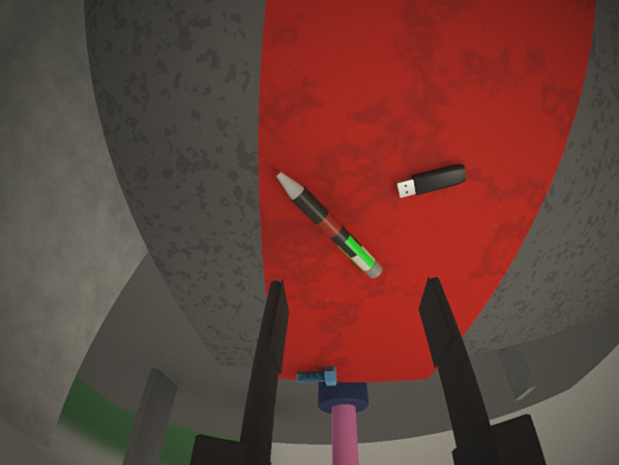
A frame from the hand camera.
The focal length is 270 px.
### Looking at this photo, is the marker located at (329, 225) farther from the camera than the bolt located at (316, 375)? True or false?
False

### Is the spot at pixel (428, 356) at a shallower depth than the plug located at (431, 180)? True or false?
False

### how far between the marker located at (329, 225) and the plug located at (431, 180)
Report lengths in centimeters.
8.0 cm

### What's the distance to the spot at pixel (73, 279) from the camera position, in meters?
0.392 m

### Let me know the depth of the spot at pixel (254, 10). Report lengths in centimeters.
12.4 cm

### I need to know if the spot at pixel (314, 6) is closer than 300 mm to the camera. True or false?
True

